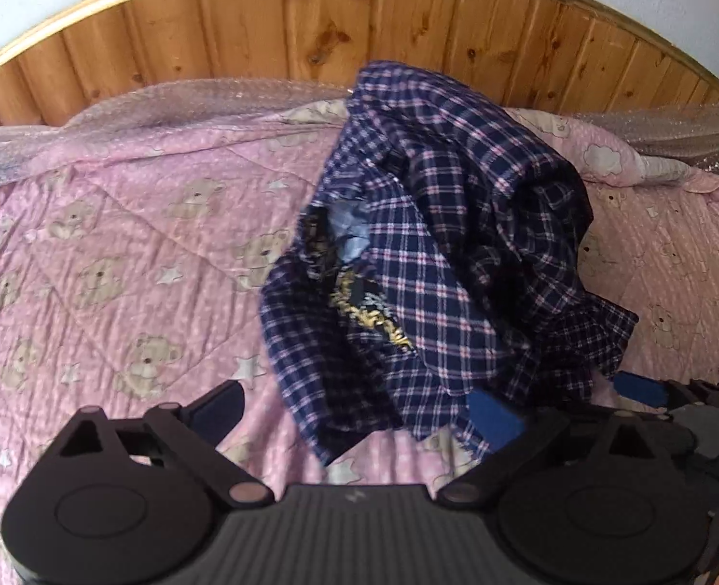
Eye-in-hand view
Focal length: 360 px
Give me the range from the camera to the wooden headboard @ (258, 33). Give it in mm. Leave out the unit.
320
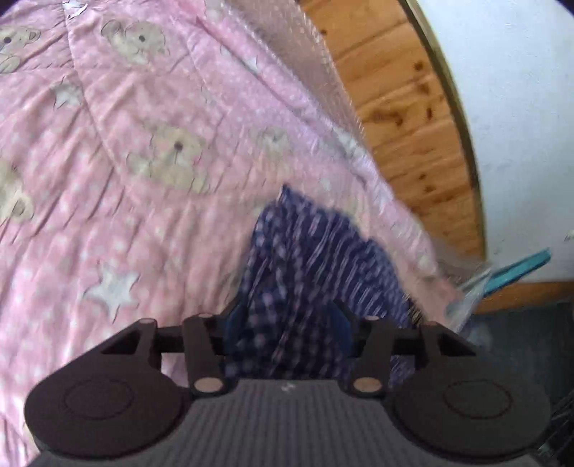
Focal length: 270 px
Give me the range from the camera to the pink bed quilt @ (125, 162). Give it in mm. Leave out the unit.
125
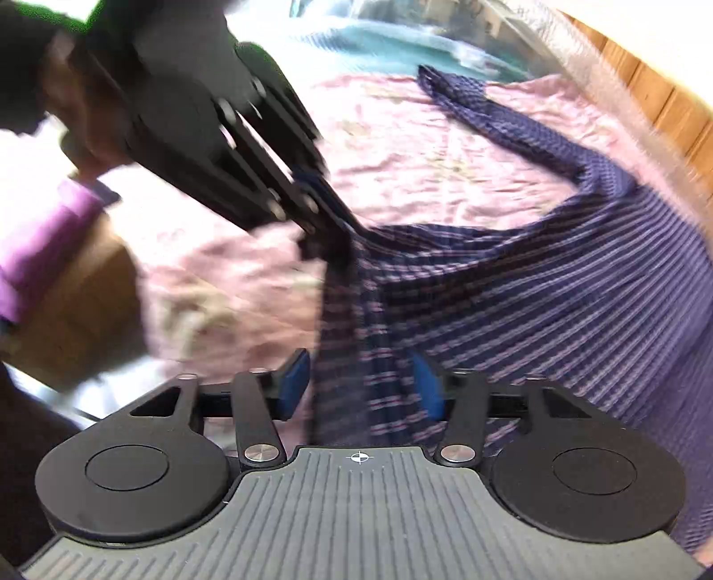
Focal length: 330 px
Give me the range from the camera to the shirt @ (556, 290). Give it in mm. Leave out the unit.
233
